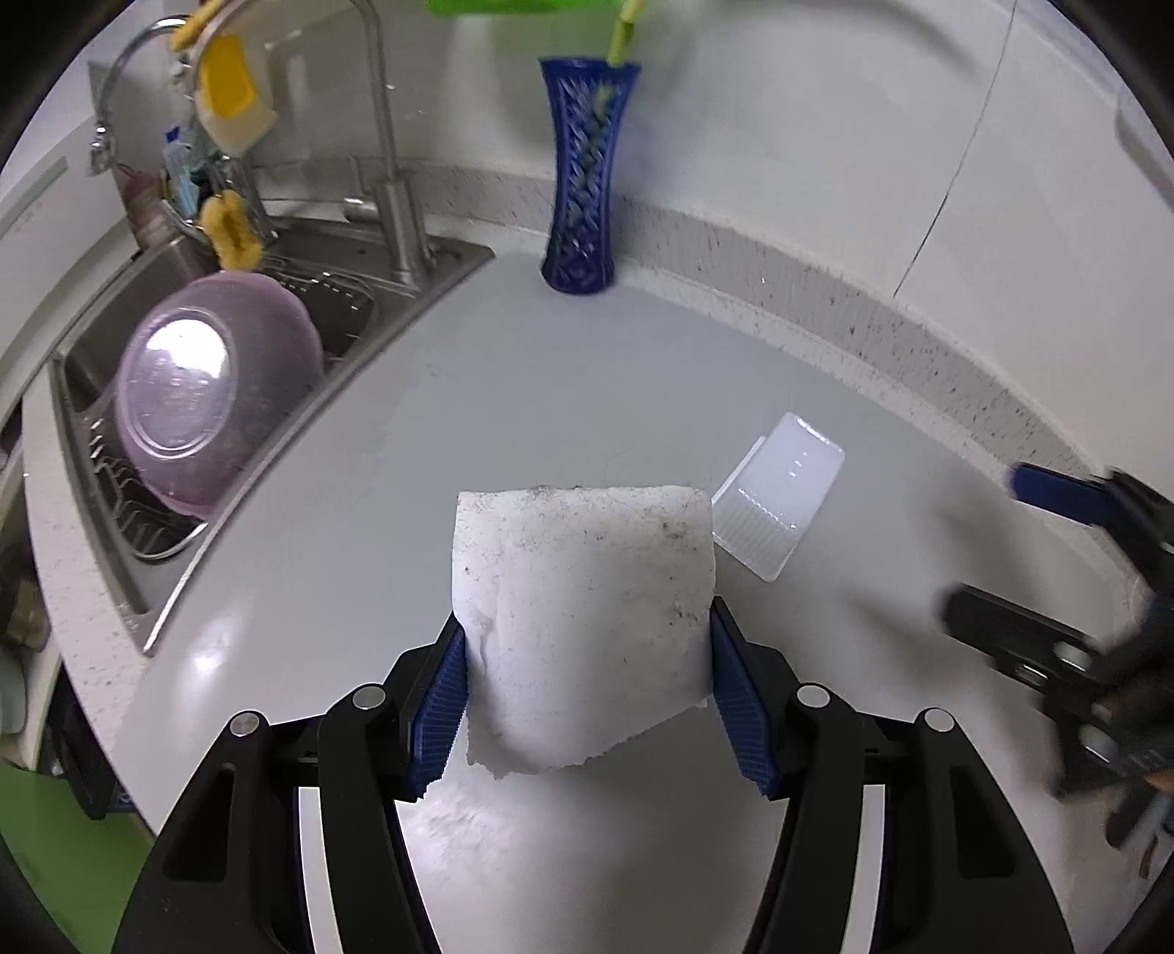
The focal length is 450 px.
If you swept your eyes up from the bottom edge of the picture, which of the white tissue or the blue vase would you come to first?

the white tissue

For a time-of-flight sensor at the lens, would the white tissue or the blue vase return its echo earlier? Answer the blue vase or the white tissue.

the white tissue

